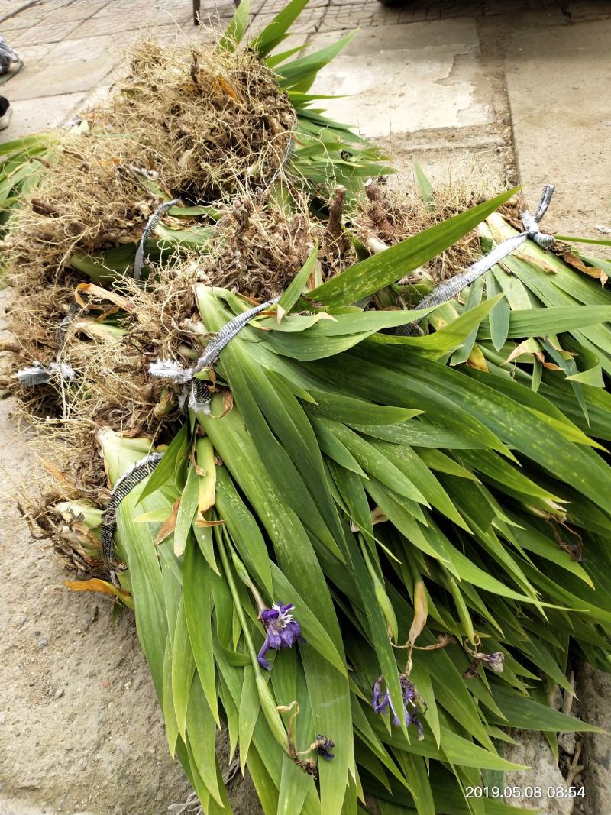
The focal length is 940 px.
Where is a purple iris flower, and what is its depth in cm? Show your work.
Pixel: (408, 703)
Opposite edges: (376, 681), (424, 728)
Size in the image = sqrt((424 - 376)^2 + (728 - 681)^2) = 67 px
Actual size ≈ 5.6 cm
Depth = focal length * actual size / size in the image = 940 * 5.6 / 67 = 78.6 cm
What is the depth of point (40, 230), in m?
1.12
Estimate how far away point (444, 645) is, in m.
0.81
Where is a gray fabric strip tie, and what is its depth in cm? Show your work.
Pixel: (488, 259)
Opposite edges: (395, 334), (553, 192)
Size in the image = sqrt((553 - 395)^2 + (334 - 192)^2) = 212 px
Actual size ≈ 21.4 cm
Depth = focal length * actual size / size in the image = 940 * 21.4 / 212 = 94.9 cm
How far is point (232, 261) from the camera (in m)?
0.91
